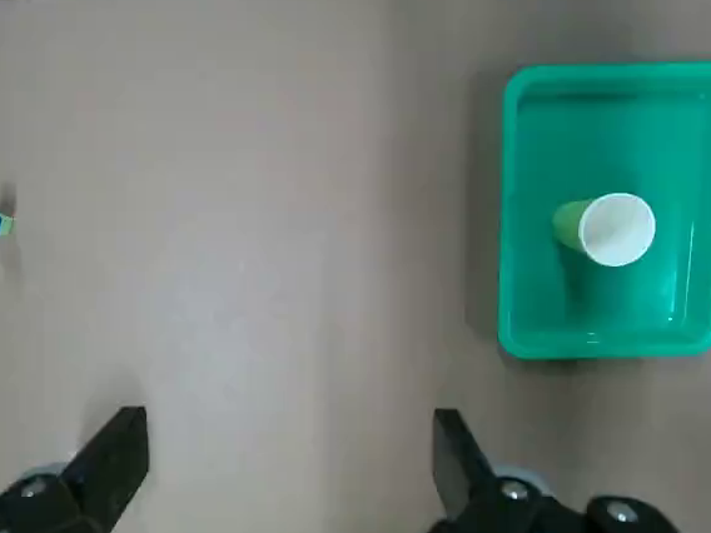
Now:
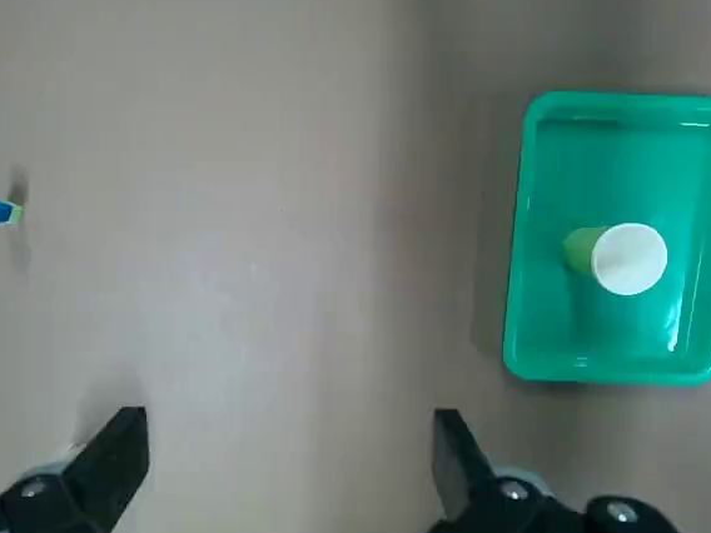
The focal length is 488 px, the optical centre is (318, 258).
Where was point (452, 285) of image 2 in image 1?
[443, 269]
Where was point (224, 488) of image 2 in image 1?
[229, 485]
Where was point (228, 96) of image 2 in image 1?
[207, 94]
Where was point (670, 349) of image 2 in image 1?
[668, 318]
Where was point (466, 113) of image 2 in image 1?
[445, 95]
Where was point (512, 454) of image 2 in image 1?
[515, 435]
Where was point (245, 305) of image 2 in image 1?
[238, 301]
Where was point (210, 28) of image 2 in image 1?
[185, 27]
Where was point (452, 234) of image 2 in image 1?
[440, 217]
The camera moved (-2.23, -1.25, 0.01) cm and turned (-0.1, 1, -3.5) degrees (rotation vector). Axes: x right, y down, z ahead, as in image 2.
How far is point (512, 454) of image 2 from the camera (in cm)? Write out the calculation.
Same point in image 1: (515, 435)
Lens distortion: small
Corrected for the turn = (515, 435) rotated by (0.1, -1, 3.5) degrees = (494, 444)
Parallax in x = 494 - 512 = -18 px
Pixels from centre = 494 - 318 = 176 px
Depth = (focal length * move right - pixels from centre * move ahead) / parallax = (488 * (-2.23) - 176 * 0.01) / (-18) = (-1088.24 - 1.76) / (-18) = -1090 / (-18) = 60.6 cm
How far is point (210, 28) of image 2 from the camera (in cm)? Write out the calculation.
Same point in image 1: (185, 27)
Lens distortion: small
Corrected for the turn = (185, 27) rotated by (0.1, -1, 3.5) degrees = (190, 17)
Parallax in x = 190 - 210 = -20 px
Pixels from centre = 190 - 318 = -128 px
Depth = (focal length * move right - pixels from centre * move ahead) / parallax = (488 * (-2.23) - (-128) * 0.01) / (-20) = (-1088.24 - (-1.28)) / (-20) = -1086.96 / (-20) = 54.3 cm
